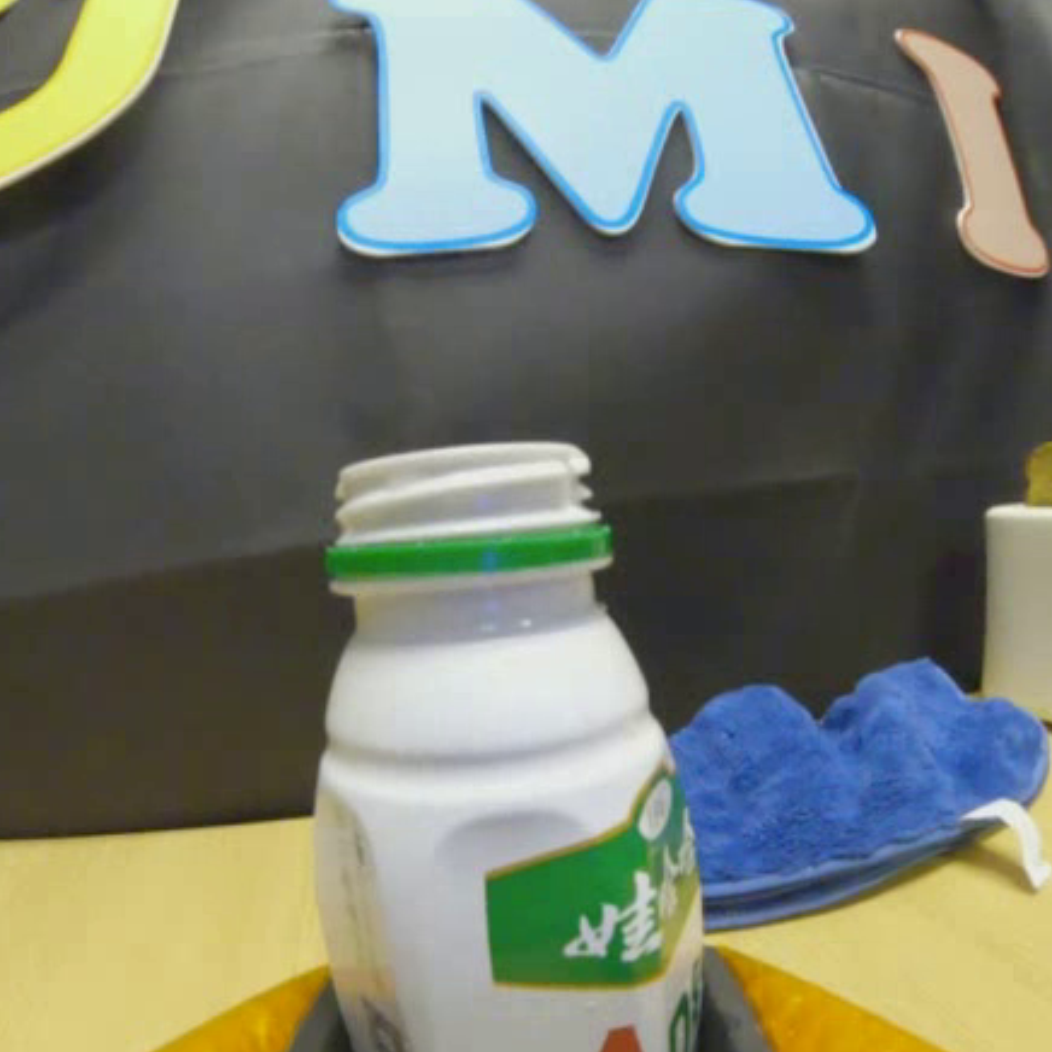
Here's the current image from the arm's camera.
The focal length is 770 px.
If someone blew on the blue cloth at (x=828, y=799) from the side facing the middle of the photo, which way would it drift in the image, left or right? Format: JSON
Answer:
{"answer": "right"}
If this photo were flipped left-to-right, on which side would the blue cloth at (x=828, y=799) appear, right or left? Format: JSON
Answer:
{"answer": "left"}
